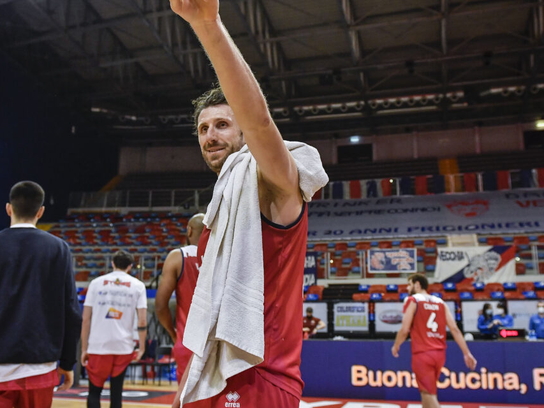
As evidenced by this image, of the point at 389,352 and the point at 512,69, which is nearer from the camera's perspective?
the point at 389,352

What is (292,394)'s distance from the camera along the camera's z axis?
4.17ft

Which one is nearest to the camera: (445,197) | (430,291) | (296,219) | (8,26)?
(296,219)

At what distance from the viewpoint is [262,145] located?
1.12 metres

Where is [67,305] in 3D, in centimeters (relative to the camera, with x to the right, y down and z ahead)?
(-113, 57, 276)

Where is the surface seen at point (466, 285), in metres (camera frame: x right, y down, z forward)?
(4.76, 1.99, 12.12)

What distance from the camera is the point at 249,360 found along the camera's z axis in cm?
118

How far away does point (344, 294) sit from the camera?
12.5 metres

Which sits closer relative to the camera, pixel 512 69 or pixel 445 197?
pixel 512 69

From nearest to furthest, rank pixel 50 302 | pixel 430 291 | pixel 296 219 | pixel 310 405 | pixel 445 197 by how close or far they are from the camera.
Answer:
pixel 296 219, pixel 50 302, pixel 310 405, pixel 430 291, pixel 445 197

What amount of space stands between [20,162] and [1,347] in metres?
16.4

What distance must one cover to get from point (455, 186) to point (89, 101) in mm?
14552

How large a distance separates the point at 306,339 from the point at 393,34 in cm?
1113

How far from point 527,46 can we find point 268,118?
53.5 feet

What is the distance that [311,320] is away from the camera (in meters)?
10.2

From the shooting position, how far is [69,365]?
2.77 metres

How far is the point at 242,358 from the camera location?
3.89 feet

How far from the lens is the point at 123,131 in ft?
75.9

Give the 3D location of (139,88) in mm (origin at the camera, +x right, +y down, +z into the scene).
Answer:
(-4818, -4205, 18010)

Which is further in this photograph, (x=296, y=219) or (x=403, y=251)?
(x=403, y=251)

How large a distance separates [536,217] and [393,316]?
8.88m

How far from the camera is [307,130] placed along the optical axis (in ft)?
74.3

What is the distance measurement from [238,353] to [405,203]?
1883 centimetres
